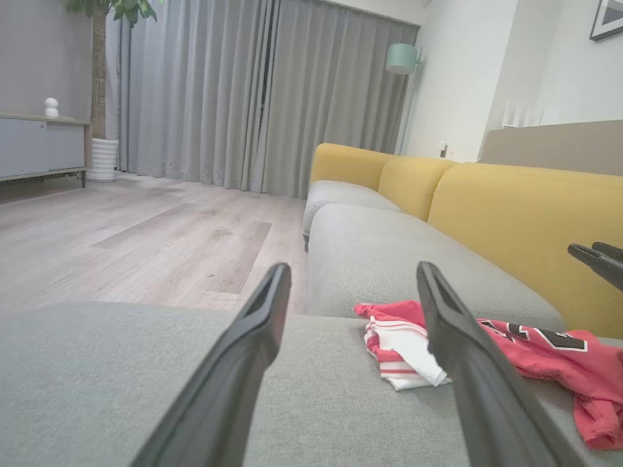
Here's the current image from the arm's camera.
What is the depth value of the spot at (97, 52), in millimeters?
It's roughly 2688 mm from the lens.

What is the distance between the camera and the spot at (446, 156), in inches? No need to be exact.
Roughly 87 in from the viewpoint.

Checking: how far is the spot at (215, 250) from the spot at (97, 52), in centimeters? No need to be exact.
roughly 216 cm

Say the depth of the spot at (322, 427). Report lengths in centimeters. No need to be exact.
25 cm from the camera.

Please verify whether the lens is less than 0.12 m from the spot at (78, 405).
No

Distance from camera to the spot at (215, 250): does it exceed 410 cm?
No

